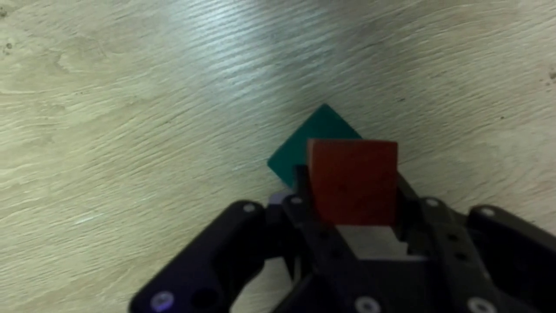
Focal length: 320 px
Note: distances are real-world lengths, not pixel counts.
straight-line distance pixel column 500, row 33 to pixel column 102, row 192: 11.9 in
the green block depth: 7.4 in
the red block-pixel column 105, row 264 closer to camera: The red block
